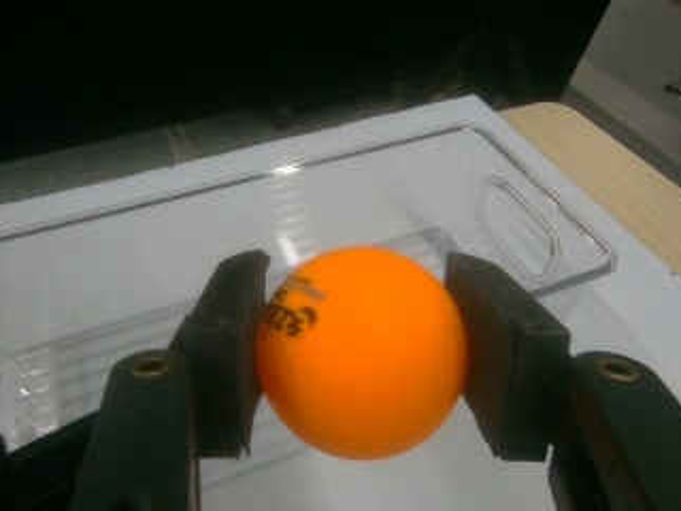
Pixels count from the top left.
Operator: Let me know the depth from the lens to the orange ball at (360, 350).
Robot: 8 cm
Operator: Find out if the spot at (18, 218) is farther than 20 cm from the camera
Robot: Yes
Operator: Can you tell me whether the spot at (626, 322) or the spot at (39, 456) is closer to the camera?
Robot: The spot at (39, 456)
